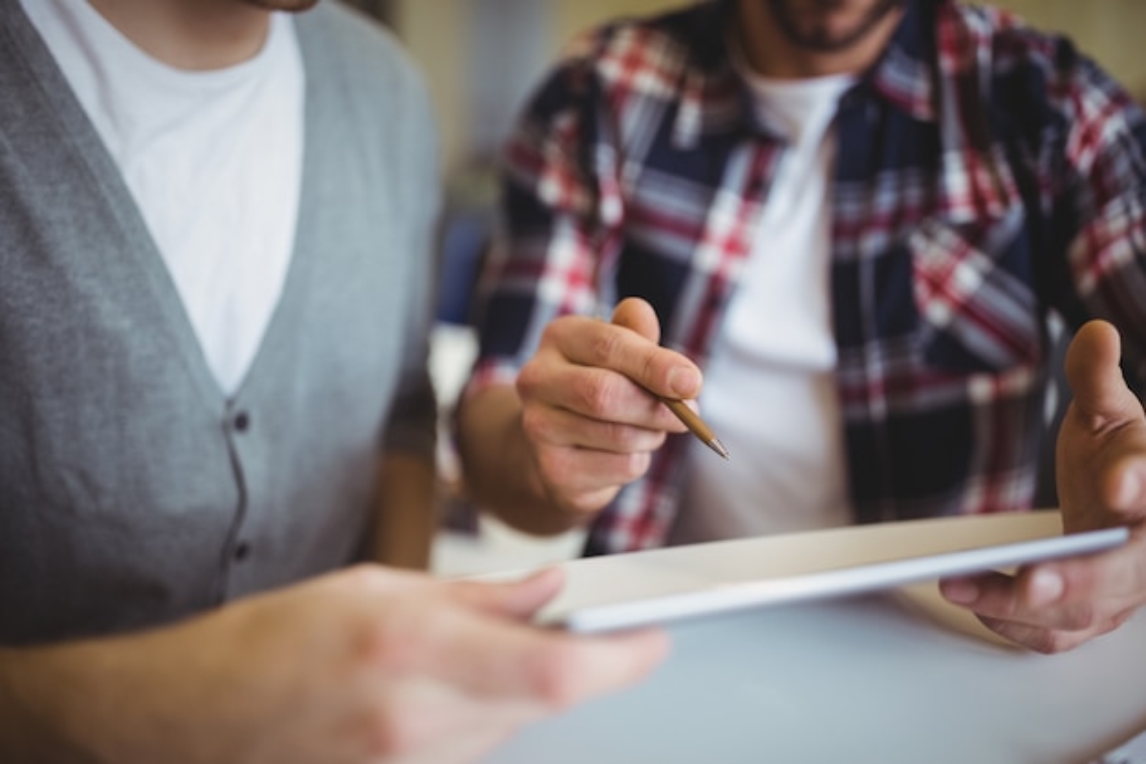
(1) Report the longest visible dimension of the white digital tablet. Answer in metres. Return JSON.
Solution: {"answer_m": 0.235}
